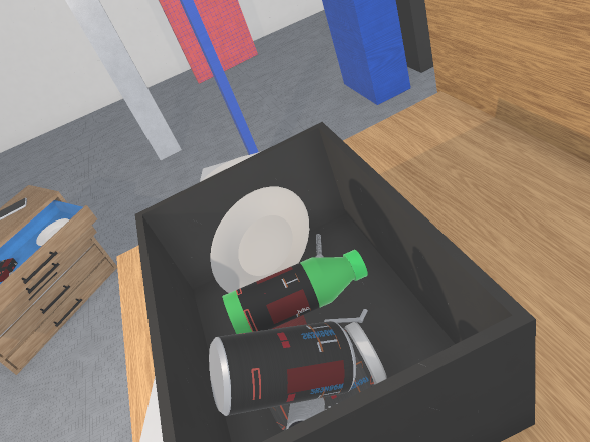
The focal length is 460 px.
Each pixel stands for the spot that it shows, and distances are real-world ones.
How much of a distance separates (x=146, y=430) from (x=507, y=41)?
74.7 cm

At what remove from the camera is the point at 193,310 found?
66.9 centimetres

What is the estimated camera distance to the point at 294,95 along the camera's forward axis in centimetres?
276.3

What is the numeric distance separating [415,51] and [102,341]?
2.022 meters

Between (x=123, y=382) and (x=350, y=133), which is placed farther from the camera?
(x=350, y=133)

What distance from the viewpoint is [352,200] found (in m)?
0.680

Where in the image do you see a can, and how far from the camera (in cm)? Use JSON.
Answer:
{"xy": [280, 366], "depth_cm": 39.4}

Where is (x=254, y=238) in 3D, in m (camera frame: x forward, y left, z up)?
(0.583, 0.052, -0.021)

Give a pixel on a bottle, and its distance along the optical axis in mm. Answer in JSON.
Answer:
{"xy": [292, 292], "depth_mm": 459}

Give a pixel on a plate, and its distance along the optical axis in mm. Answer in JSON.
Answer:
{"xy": [259, 238], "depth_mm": 579}

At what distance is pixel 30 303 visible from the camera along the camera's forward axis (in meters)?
1.738

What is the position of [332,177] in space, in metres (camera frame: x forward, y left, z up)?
(0.717, -0.057, 0.067)

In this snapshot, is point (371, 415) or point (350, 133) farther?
point (350, 133)

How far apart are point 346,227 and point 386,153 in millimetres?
194

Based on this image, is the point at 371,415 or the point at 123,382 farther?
the point at 123,382

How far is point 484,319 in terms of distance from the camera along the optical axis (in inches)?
16.80

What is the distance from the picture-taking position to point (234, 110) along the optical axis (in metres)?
1.948

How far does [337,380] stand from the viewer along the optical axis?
414 millimetres

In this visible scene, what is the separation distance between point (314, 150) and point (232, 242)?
190mm

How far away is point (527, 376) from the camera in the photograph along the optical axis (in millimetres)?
408
